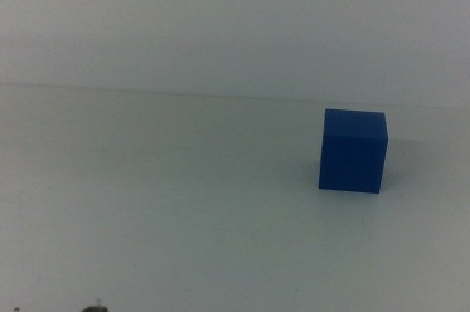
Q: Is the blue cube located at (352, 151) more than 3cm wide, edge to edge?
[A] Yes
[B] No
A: A
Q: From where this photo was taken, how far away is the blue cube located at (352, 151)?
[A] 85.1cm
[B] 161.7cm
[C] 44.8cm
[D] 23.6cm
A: C
